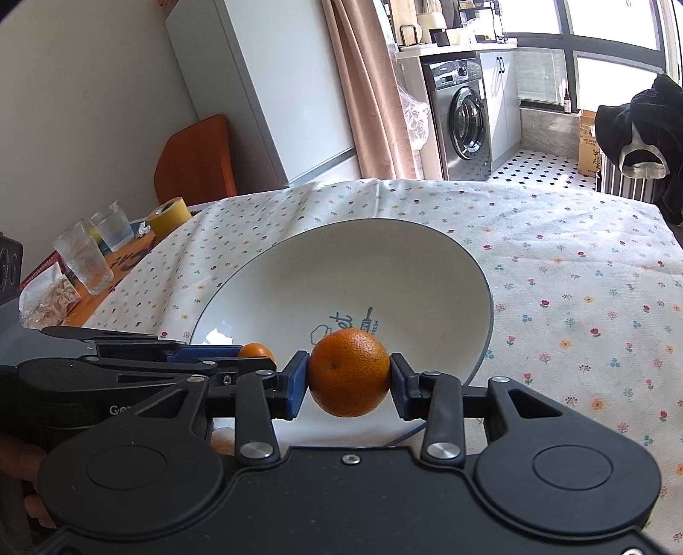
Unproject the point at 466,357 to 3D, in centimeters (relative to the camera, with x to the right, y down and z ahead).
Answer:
(6.0, 4.0, 15.5)

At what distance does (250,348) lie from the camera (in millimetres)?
192

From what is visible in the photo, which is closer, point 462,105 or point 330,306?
point 330,306

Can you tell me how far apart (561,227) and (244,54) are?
3.059ft

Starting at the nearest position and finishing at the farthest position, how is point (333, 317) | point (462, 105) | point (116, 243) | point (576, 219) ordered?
1. point (333, 317)
2. point (576, 219)
3. point (116, 243)
4. point (462, 105)

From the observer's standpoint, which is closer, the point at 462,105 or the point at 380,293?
the point at 380,293

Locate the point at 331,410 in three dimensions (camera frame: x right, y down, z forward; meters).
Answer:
(-0.008, 0.051, 0.119)

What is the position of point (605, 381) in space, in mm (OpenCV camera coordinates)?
(156, 60, 141)

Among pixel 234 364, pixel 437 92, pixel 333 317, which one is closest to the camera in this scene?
pixel 234 364

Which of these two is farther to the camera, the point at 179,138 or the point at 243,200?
the point at 179,138

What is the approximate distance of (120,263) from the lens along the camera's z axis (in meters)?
0.504

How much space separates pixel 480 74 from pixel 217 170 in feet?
5.203

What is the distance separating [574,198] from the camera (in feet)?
0.963

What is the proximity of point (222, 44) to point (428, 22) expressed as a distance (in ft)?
4.511

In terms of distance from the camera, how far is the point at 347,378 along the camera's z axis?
4.56 inches

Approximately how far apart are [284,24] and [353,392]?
43.34 inches

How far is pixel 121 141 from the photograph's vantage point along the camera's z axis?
3.124ft

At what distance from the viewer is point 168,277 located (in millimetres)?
380

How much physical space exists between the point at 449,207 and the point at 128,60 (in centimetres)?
140.1

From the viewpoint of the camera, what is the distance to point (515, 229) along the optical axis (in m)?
0.278

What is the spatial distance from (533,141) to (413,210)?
8.282 feet

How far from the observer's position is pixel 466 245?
27.8cm

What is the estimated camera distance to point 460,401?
3.03 inches
